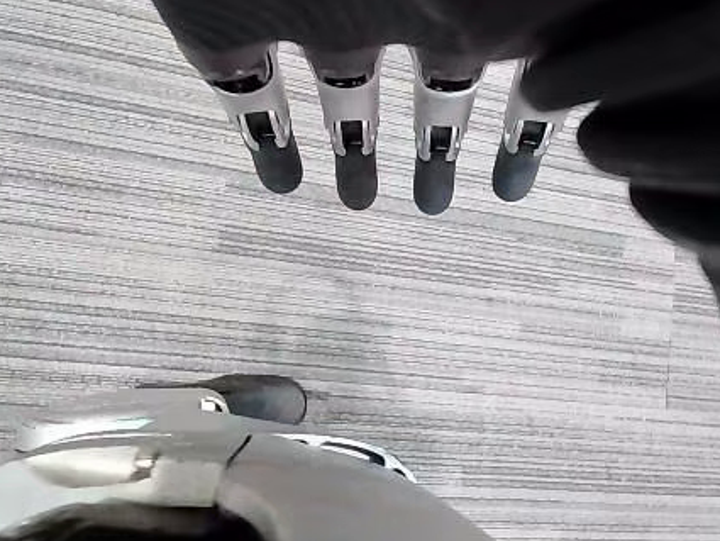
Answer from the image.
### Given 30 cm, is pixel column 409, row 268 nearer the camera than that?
No

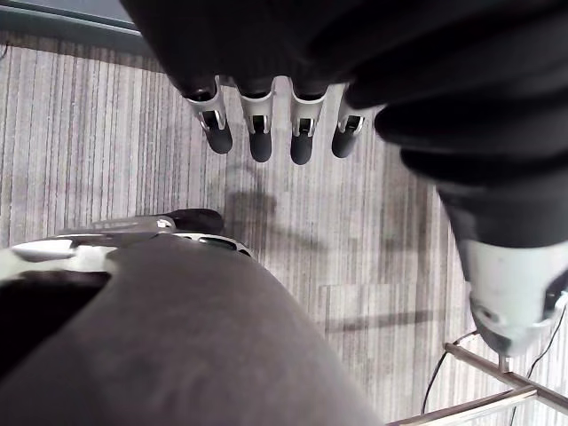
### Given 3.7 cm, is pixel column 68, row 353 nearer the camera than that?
No

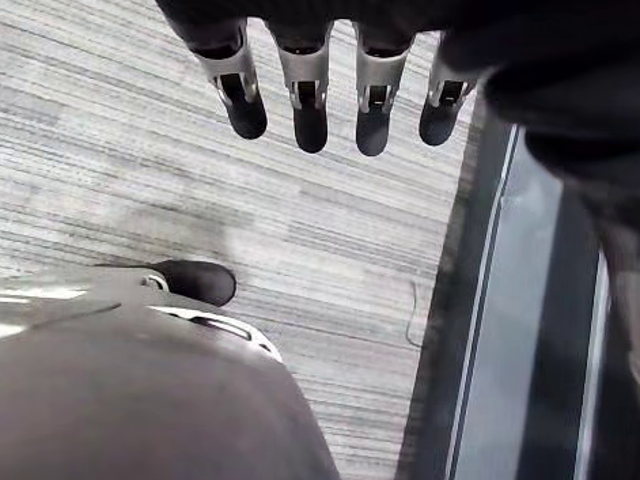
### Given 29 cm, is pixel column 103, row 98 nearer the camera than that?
No

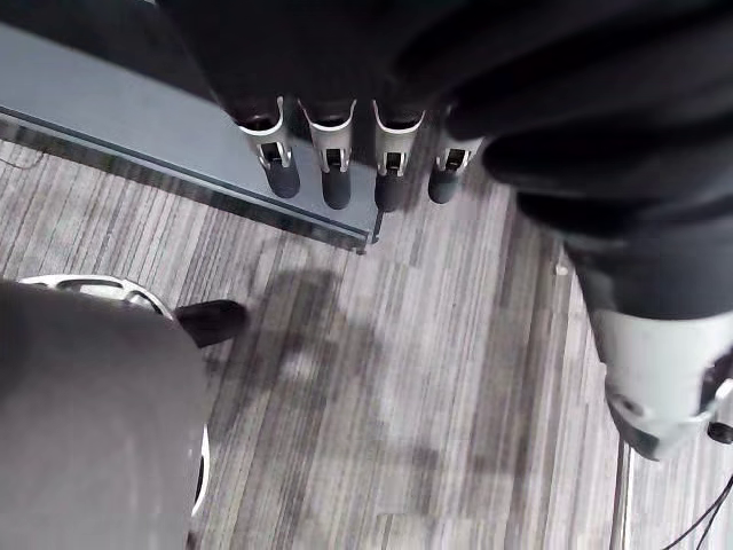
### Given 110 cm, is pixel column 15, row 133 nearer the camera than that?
Yes

